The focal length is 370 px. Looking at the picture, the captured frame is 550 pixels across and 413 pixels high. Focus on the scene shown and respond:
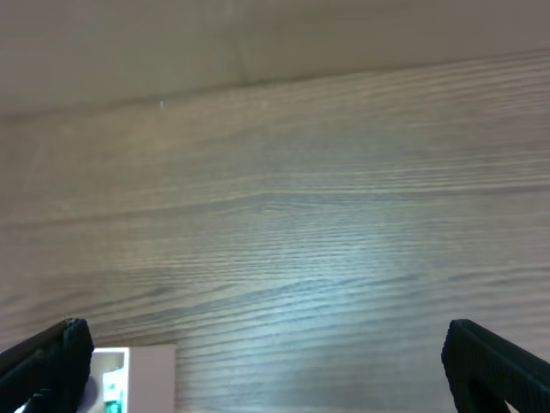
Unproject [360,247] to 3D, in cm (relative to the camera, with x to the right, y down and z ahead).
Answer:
(9.1, 4.3, 40.1)

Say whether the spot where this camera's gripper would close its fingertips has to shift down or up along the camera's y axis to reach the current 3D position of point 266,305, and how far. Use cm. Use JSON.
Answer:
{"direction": "down", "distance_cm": 7.0}

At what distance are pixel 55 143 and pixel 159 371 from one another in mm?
343

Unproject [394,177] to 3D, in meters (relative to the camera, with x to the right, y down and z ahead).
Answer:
(0.134, -0.033, 0.421)

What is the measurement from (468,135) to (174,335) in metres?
0.393

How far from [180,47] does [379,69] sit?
0.793ft

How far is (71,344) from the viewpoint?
0.283ft

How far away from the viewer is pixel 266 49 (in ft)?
1.381

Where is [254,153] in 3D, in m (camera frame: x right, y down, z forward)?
(-0.025, -0.065, 0.453)

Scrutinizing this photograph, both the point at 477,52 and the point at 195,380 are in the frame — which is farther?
the point at 477,52

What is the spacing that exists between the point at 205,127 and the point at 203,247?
0.156 m

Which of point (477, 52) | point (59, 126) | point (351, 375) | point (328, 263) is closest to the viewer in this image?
point (351, 375)

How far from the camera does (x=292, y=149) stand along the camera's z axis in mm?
448

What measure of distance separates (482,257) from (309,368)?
20.7 centimetres

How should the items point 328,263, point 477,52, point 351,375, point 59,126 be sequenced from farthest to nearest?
point 59,126
point 477,52
point 328,263
point 351,375

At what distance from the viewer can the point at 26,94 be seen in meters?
0.470

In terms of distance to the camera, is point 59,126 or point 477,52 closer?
point 477,52

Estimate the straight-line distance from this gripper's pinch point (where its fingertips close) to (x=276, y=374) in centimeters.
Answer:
30.5

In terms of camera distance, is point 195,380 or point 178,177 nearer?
point 195,380

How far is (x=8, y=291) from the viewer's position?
433 millimetres

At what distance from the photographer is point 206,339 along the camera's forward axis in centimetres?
38.9

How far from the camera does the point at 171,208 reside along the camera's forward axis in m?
0.443

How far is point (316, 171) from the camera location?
43.6cm

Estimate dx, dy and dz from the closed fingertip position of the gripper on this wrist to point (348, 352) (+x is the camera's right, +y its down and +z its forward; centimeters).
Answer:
(7.6, 10.9, 27.4)

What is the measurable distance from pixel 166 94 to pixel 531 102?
1.448 feet

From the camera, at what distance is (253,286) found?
0.401 m

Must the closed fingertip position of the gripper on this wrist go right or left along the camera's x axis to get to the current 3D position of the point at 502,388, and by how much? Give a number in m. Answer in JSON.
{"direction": "right", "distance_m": 0.048}
